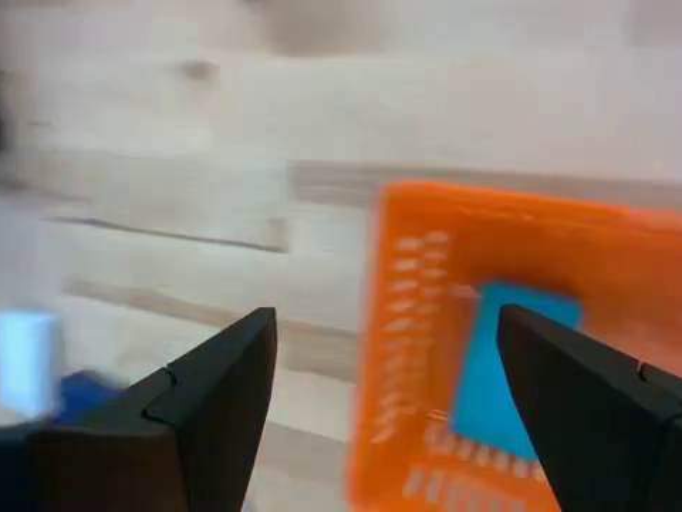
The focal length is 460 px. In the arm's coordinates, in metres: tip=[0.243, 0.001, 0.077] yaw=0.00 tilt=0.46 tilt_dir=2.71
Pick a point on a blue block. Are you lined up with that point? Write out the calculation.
Blue block: at (488, 421)
Going straight down, the gripper lands at: (470, 269)
Gap right in the picture ≈ 0.013 m
Gap up in the picture ≈ -0.053 m
Picture right, in the arm's axes = (cos(yaw), sin(yaw)) = (cos(0.00), sin(0.00)) = (1.000, 0.000)
Picture up, in the arm's axes = (-sin(yaw), cos(yaw)) = (0.000, 1.000)
Move = gap right × picture right + gap up × picture up = 0.013 × (1.000, 0.000) + (-0.053) × (0.000, 1.000) = (0.013, -0.053) m
Target = tip + move = (0.243, 0.001) + (0.013, -0.053) = (0.256, -0.052) m
Length of the move = √(0.013² + (-0.053)²) = 0.055 m
Lined up (within 0.02 m)? 0.055 ≥ 0.02, so no
